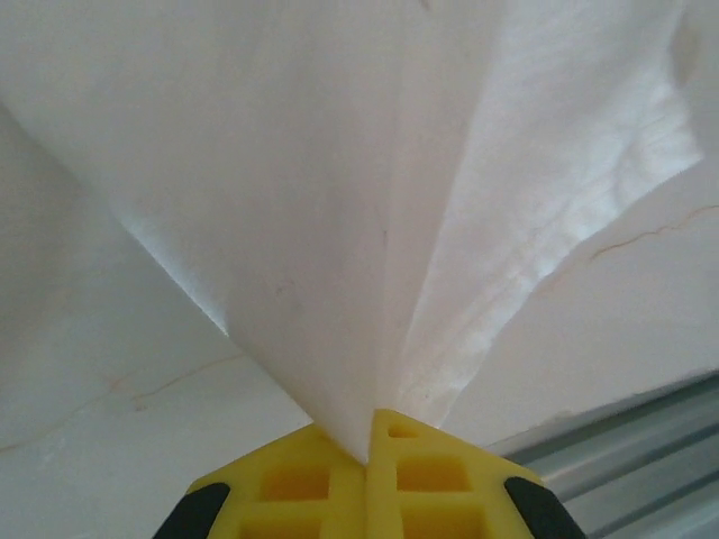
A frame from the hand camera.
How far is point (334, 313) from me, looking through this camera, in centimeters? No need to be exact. Point (334, 313) lies at roughly 13 centimeters from the camera.
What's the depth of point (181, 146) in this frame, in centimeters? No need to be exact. From where the picture was taken, point (181, 146) is about 10 centimeters away.
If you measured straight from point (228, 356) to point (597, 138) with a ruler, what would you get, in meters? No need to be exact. Point (228, 356) and point (597, 138) sit about 0.14 meters from each other.
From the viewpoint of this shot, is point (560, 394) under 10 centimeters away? No.
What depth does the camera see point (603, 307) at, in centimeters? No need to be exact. Point (603, 307) lies at roughly 17 centimeters from the camera.
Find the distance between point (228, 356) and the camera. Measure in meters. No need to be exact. The depth of point (228, 356) is 0.12 meters.
